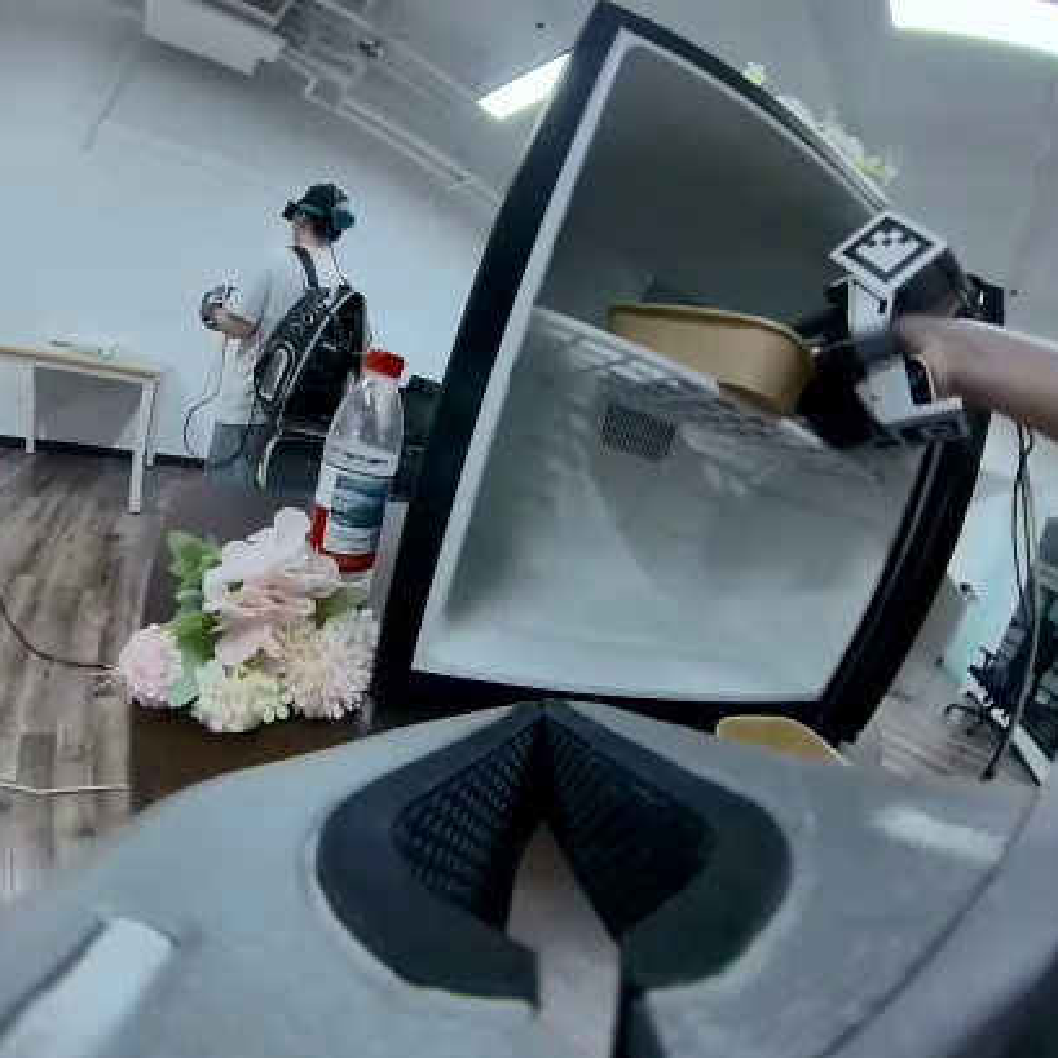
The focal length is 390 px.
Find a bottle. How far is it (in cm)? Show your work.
Position in the image: (366, 433)
Opposite edges: (324, 459), (395, 474)
Span in the image = sqrt((395 - 324)**2 + (474 - 459)**2) = 73 px
Actual span ~ 6.1 cm
Distance from the camera = focal length * actual span / span in the image = 390 * 6.1 / 73 = 32.6 cm
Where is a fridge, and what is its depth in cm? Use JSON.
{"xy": [632, 539], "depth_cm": 46.8}
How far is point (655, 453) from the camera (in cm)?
45.1
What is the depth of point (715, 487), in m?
0.479
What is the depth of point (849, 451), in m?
0.308
